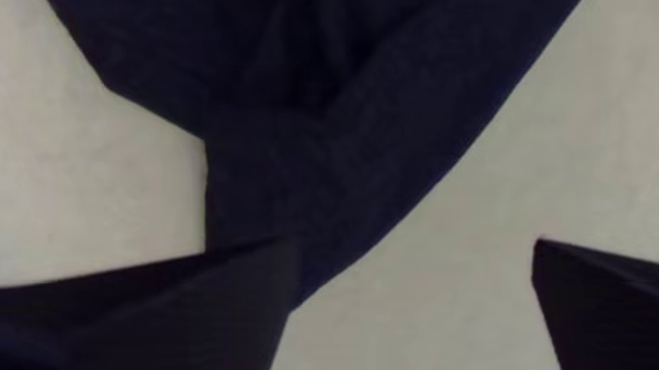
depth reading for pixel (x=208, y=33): 18.7 centimetres.
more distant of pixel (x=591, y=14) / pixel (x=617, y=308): Pixel (x=591, y=14).
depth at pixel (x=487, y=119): 23.2 centimetres.
